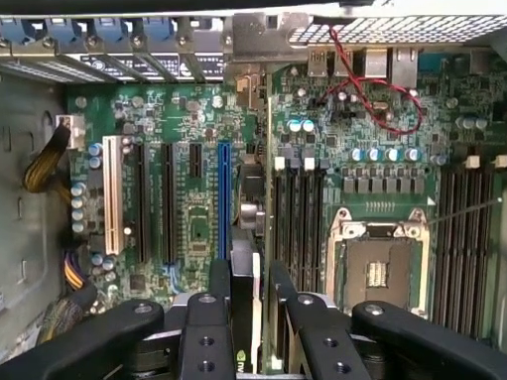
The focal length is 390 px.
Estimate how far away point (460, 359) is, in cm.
8.1
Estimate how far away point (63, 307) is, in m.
0.226
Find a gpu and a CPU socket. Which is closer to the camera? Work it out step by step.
Gpu: at (243, 318), depth: about 13.7 cm
CPU socket: at (378, 264), depth: about 29.1 cm
Depths: 13.7 < 29.1
Answer: gpu
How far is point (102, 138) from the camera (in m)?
0.289
